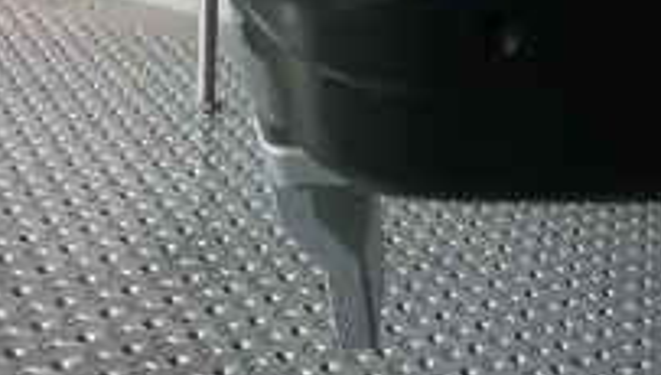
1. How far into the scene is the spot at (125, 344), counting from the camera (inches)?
17.2 in.
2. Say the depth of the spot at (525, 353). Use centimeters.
45.6 cm.
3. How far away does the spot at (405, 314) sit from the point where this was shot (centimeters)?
47.6 cm.
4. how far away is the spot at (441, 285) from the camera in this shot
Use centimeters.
50.4 cm.
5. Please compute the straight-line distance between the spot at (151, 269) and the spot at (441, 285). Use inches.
5.6 in.
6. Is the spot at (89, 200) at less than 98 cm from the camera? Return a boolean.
True
